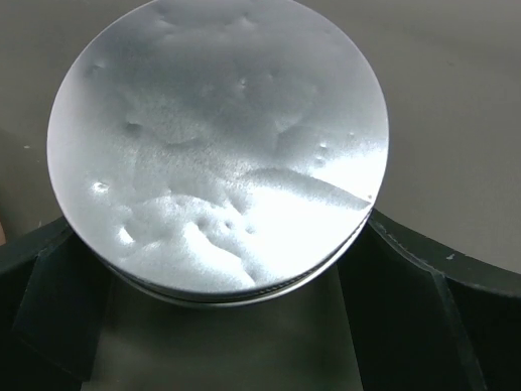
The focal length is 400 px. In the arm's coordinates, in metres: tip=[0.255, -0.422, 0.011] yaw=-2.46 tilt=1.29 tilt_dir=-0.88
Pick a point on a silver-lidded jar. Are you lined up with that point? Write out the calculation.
Silver-lidded jar: pixel (218, 146)
Where the gripper would land if it went straight down: (224, 200)
Gap right in the image ≈ 0.001 m
Gap up in the image ≈ -0.006 m, after correcting for the viewing angle (in raw pixels, the point is above the landing spot)
Image right, in the arm's axes = (cos(yaw), sin(yaw)) = (cos(-2.46), sin(-2.46)) = (-0.777, -0.630)
Image up, in the arm's axes = (-sin(yaw), cos(yaw)) = (0.630, -0.777)
Move = gap right × image right + gap up × image up = 0.001 × (-0.777, -0.630) + (-0.006) × (0.630, -0.777) = (-0.005, 0.004) m
Target = tip + move = (0.255, -0.422) + (-0.005, 0.004) = (0.250, -0.418) m
Distance to move = √((-0.005)² + 0.004²) = 0.006 m
Lined up (within 0.02 m)? 0.006 < 0.02, so yes
